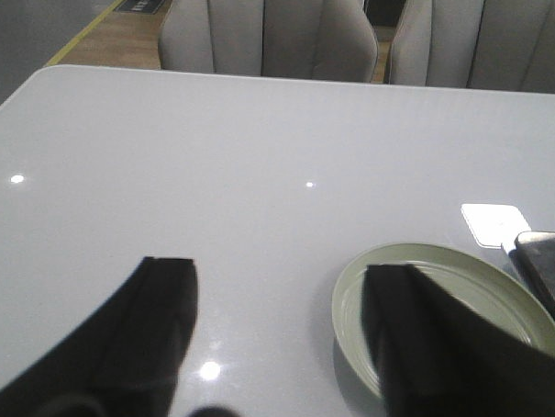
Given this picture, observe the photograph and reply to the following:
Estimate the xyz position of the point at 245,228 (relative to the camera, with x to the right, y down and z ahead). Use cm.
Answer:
(-3.7, 2.3, 51.8)

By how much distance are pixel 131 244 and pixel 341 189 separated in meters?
0.268

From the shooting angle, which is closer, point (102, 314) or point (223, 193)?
point (102, 314)

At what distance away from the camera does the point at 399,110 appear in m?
0.780

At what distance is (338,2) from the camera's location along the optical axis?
1.027m

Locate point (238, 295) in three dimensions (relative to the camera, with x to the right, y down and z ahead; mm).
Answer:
(-38, 84, 442)

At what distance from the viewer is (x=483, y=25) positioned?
3.644 ft

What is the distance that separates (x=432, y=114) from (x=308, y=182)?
0.318 metres

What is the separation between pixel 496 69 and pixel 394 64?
299 mm

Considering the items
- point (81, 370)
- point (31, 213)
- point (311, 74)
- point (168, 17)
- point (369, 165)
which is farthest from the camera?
point (311, 74)

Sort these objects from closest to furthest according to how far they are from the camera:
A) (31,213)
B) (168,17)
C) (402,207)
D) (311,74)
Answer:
1. (31,213)
2. (402,207)
3. (168,17)
4. (311,74)

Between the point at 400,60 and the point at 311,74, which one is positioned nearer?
the point at 400,60

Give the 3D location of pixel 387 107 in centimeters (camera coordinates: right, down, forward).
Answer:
(19.6, -18.0, 79.0)

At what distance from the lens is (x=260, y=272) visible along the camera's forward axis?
1.532ft

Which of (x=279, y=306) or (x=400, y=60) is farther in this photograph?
(x=400, y=60)

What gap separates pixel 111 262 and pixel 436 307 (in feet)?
1.395

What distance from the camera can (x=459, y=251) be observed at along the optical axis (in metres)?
0.464

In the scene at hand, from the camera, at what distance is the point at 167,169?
599 mm

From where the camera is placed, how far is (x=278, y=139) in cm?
67.9

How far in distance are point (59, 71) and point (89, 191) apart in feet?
1.211

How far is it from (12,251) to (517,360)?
50.2 centimetres

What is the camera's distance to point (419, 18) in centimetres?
105.7

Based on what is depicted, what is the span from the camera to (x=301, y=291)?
450mm
